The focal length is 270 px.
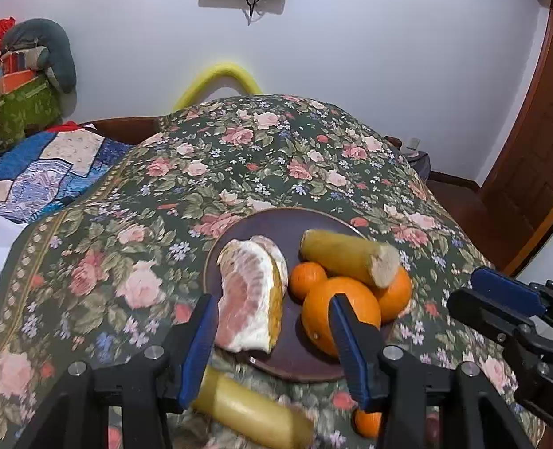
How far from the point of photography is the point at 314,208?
411 millimetres

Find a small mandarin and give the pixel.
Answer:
(367, 422)

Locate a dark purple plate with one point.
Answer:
(310, 225)

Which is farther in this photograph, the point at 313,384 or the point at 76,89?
the point at 76,89

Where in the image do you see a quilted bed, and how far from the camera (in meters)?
(48, 172), 0.582 meters

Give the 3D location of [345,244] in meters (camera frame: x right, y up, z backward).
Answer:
(0.059, -0.017, -0.231)

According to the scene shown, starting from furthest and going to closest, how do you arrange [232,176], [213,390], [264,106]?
[264,106]
[232,176]
[213,390]

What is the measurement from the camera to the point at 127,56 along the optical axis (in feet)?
3.511

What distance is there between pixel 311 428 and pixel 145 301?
174mm

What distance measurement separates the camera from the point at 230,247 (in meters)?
0.261

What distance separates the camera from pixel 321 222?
12.61 inches

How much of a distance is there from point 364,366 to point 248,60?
57.43 inches

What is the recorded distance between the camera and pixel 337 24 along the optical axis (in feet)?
3.629

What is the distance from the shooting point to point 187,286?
0.240 m

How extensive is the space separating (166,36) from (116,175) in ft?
3.480

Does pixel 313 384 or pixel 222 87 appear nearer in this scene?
pixel 313 384

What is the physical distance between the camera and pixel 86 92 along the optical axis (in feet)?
3.731

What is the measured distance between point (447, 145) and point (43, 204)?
2282 mm

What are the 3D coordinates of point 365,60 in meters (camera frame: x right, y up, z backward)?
(0.492, 0.909, -1.254)

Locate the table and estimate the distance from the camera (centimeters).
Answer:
(274,158), 47.7 centimeters

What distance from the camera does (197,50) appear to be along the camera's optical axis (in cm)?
113.5
